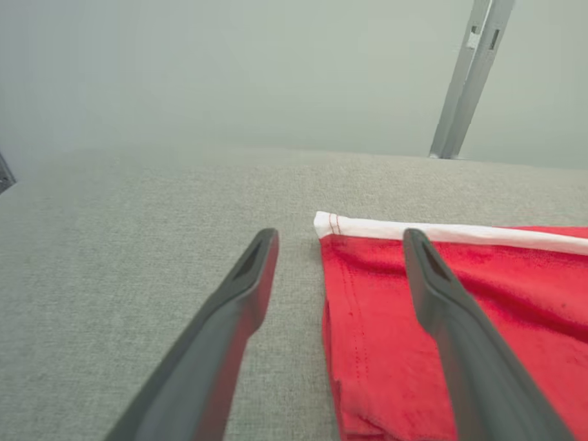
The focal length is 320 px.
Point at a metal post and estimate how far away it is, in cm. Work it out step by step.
Pixel: (454, 112)
Opposite edges: (453, 72), (485, 82)
Apparent size = sqrt((485 - 453)^2 + (82 - 72)^2) = 34 px
Real size: about 6.9 cm
Distance = focal length * real size / apparent size = 320 * 6.9 / 34 = 64.9 cm
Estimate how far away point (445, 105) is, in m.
0.649
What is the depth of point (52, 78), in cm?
56.5
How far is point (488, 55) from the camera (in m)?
0.593
